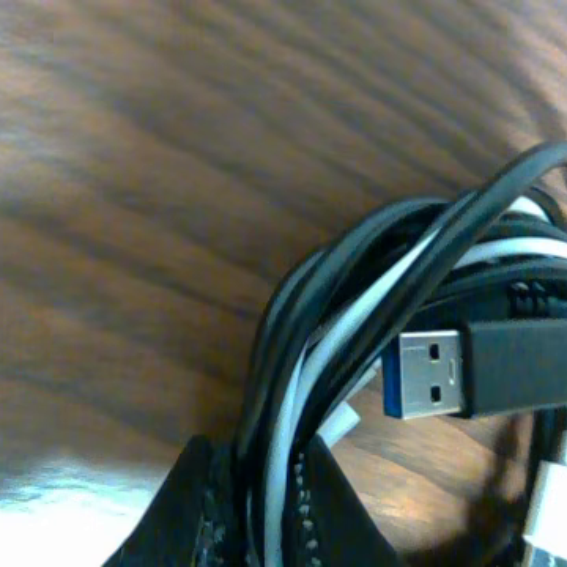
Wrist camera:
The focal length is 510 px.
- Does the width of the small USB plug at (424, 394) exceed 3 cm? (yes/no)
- no
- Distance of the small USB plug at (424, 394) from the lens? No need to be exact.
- I'd estimate 8 cm.
